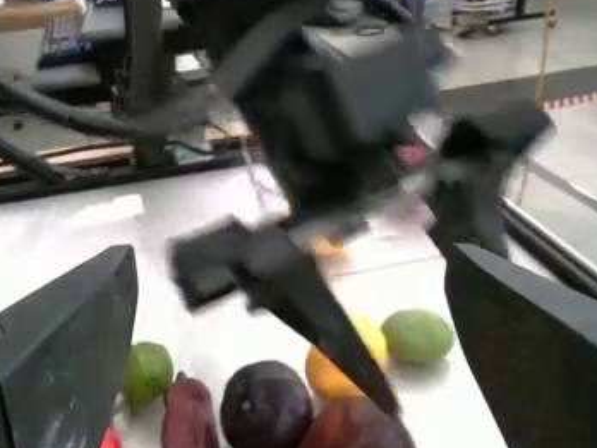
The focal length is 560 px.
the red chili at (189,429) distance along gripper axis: 19.4 cm
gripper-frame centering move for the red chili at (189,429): Left by 4.5 cm, then down by 23.3 cm
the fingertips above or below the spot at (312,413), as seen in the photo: Above
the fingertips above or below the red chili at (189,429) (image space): Above
